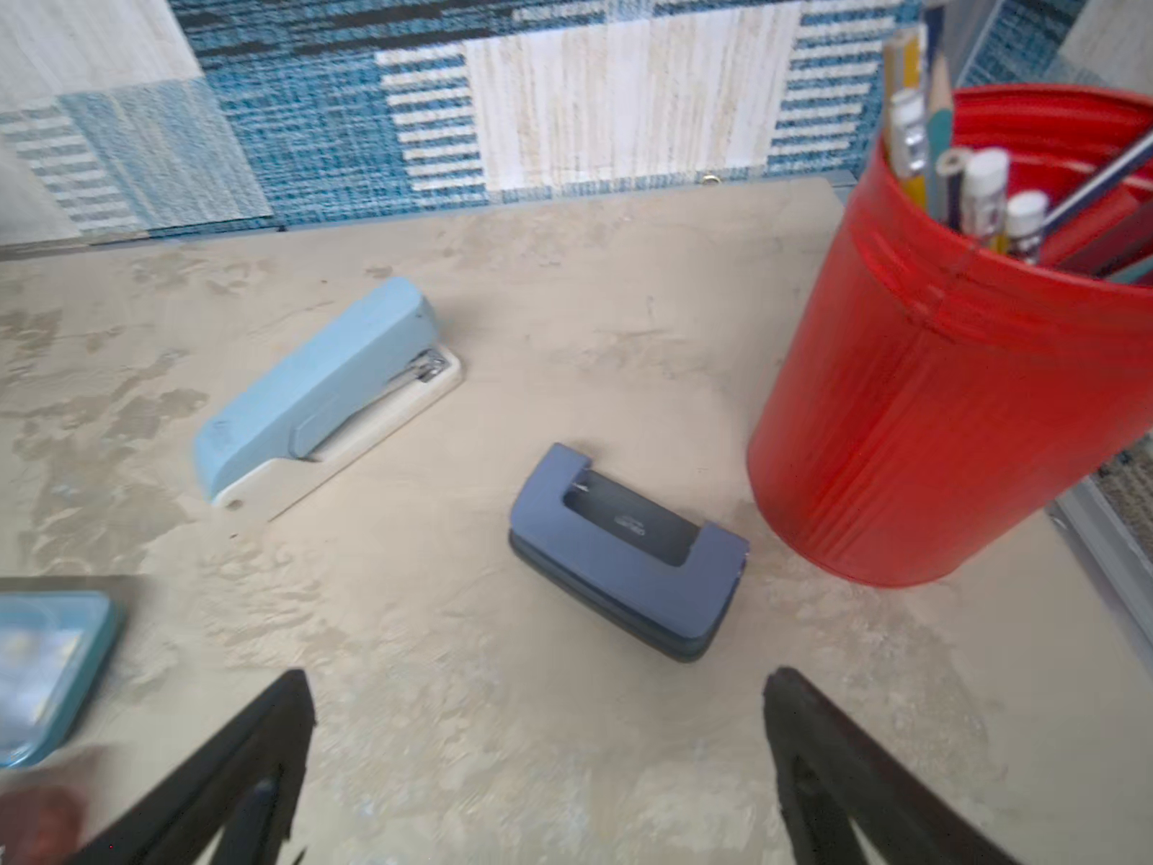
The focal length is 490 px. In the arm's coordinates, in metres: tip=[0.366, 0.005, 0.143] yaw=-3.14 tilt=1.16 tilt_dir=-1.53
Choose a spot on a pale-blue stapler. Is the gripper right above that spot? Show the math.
Pale-blue stapler: at (371, 370)
Where the gripper would land: (571, 787)
Offset right in the picture ≈ -0.102 m
Offset up in the picture ≈ 0.172 m
Picture right, in the arm's axes = (cos(yaw), sin(yaw)) = (cos(-3.14), sin(-3.14)) = (-1.000, -0.002)
Picture up, in the arm's axes = (-sin(yaw), cos(yaw)) = (0.002, -1.000)
Move = offset right · picture right + offset up · picture up = -0.102 · (-1.000, -0.002) + 0.172 · (0.002, -1.000) = (0.102, -0.172) m
Target = tip + move = (0.366, 0.005) + (0.102, -0.172) = (0.468, -0.167) m
Length of the move = √(0.102² + (-0.172)²) = 0.200 m
Lined up (within 0.02 m)? 0.200 ≥ 0.02, so no
